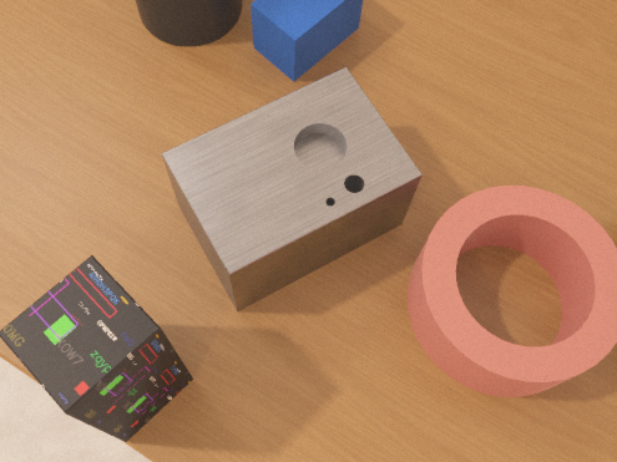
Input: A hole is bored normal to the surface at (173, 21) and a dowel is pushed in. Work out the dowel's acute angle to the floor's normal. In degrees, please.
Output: 90
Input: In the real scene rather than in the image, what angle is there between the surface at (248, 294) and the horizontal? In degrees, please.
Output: 90
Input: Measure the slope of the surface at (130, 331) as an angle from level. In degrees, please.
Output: 0
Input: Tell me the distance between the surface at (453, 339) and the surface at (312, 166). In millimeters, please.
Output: 121
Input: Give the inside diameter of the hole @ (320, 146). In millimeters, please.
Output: 29
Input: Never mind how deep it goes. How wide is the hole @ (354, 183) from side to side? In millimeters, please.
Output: 11
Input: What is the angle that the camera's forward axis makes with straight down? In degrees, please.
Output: 23
